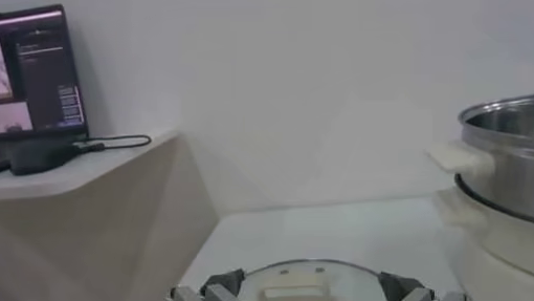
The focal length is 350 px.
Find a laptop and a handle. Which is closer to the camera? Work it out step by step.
Laptop: at (21, 89), depth ≈ 68.6 cm
Handle: at (457, 156), depth ≈ 34.5 cm
Compare the depths: 34.5 < 68.6
Answer: handle
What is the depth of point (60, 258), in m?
0.883
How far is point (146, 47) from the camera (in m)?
0.687
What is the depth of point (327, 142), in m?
0.720
